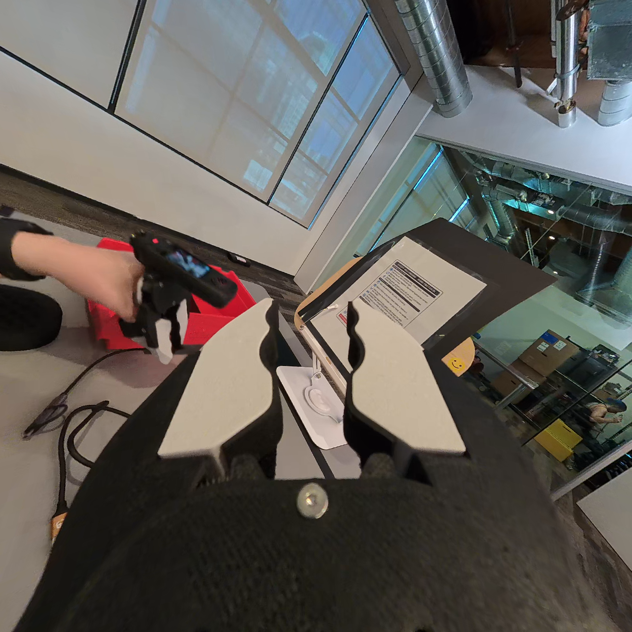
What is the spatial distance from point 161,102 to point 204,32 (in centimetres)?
63.6

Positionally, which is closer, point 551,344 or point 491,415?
point 491,415

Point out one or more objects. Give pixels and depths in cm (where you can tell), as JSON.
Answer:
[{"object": "black cable", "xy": [65, 431]}, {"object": "framed sign", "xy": [403, 290], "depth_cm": 52.7}, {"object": "white stand", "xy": [318, 403], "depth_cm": 62.0}]

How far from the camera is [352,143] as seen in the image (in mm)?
3319

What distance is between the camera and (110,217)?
7.790 feet

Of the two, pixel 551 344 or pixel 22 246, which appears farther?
pixel 551 344

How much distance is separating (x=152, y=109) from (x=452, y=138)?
2930mm

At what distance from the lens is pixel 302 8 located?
2328 mm

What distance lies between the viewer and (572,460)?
4268 millimetres

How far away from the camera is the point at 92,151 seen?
216.1 cm

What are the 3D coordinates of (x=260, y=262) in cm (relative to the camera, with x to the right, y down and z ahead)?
(-74.8, -72.1, 359.5)

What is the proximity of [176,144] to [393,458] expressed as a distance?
315.4cm

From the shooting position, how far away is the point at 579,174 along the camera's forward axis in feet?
6.964

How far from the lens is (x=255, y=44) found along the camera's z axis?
2318 mm

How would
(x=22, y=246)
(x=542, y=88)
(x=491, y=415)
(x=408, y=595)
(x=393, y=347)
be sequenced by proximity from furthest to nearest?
(x=542, y=88) > (x=22, y=246) > (x=393, y=347) > (x=491, y=415) > (x=408, y=595)

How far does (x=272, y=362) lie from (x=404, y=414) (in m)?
0.056

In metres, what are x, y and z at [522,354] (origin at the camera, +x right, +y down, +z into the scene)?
(3.878, 0.719, 4.971)

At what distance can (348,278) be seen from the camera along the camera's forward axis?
60.8 centimetres
